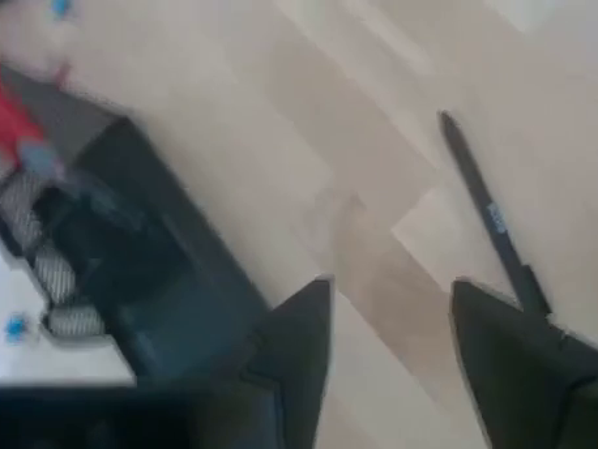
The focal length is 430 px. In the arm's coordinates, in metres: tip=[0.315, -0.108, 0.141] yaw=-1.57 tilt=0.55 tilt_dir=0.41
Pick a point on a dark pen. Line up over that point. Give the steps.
Dark pen: at (487, 214)
Where the gripper would land: (432, 299)
Offset right in the image ~ 0.033 m
Offset up in the image ~ 0.048 m
Image right, in the arm's axes = (cos(yaw), sin(yaw)) = (cos(-1.57), sin(-1.57)) = (0.001, -1.000)
Image up, in the arm's axes = (-sin(yaw), cos(yaw)) = (1.000, 0.001)
Move = offset right * image right + offset up * image up = 0.033 * (0.001, -1.000) + 0.048 * (1.000, 0.001) = (0.048, -0.033) m
Target = tip + move = (0.315, -0.108) + (0.048, -0.033) = (0.363, -0.141) m
Distance to move = sqrt(0.048**2 + (-0.033)**2) = 0.058 m
Lined up already (within 0.02 m)? 0.058 >= 0.02, so no
